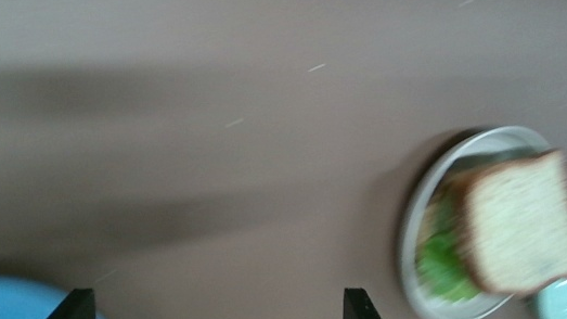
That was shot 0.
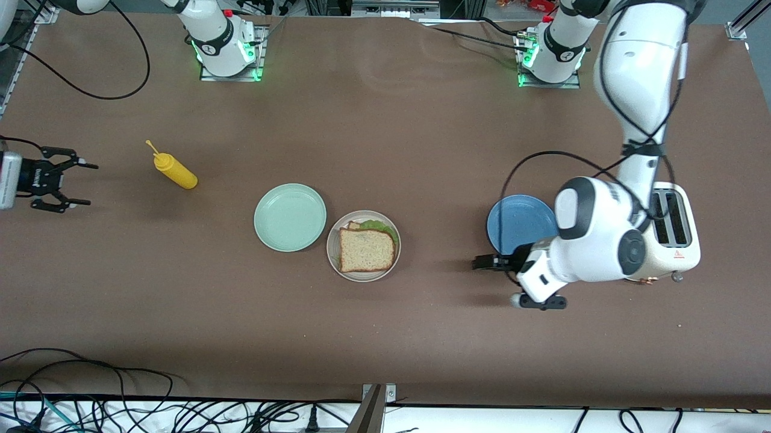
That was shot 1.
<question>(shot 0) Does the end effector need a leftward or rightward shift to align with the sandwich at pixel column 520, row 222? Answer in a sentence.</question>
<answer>Horizontally, the sandwich at pixel column 520, row 222 is offset from the gripper to the right.</answer>
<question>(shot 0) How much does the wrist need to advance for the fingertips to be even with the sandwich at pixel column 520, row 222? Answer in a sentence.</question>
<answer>Depth-wise, along the approach, the sandwich at pixel column 520, row 222 lies in front of the fingers by 200 millimeters.</answer>
